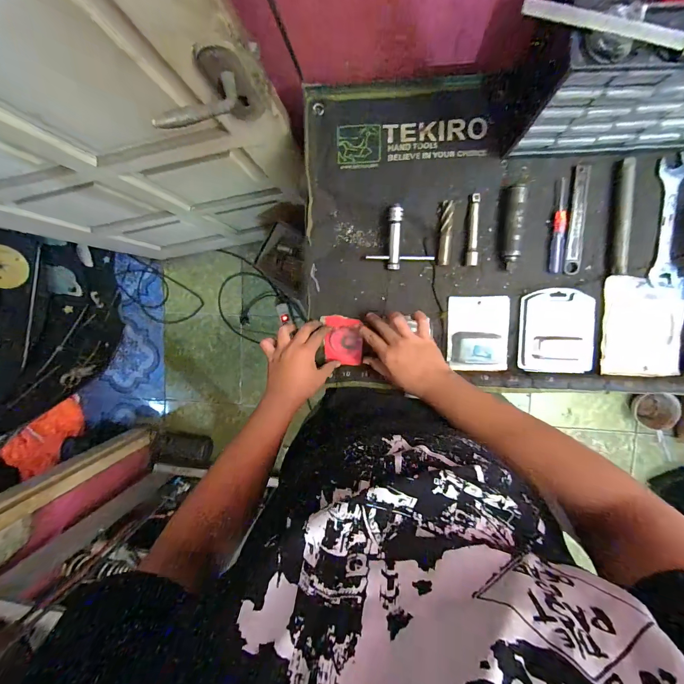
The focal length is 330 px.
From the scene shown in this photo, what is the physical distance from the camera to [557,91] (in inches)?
15.24

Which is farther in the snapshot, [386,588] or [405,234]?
[405,234]

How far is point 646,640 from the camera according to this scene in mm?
175

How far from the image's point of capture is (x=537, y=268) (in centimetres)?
56.5

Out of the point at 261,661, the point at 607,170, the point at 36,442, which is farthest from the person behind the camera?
the point at 36,442

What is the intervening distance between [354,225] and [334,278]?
0.10 meters

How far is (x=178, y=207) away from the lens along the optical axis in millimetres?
891

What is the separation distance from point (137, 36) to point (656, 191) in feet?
2.48

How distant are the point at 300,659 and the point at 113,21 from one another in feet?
1.93

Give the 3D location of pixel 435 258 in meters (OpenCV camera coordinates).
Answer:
(0.164, -0.147, 0.577)

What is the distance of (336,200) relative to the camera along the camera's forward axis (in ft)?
1.98

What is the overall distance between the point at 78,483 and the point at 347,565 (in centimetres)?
130.0

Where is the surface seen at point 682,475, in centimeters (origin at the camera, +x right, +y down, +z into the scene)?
(124.8, 48.7, 122.6)

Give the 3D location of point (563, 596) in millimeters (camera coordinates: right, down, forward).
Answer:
(133, 152, 201)

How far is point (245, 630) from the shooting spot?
19.2cm

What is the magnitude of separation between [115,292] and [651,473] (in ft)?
7.48

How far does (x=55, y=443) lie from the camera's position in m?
1.46

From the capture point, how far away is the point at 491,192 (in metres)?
0.55

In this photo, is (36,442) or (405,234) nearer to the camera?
(405,234)

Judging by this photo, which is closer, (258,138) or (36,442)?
(258,138)

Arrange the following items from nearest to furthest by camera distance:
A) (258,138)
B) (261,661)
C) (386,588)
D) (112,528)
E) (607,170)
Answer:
(261,661) < (386,588) < (607,170) < (258,138) < (112,528)

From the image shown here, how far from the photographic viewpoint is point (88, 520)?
3.408 ft

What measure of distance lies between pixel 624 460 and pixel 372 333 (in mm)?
1336
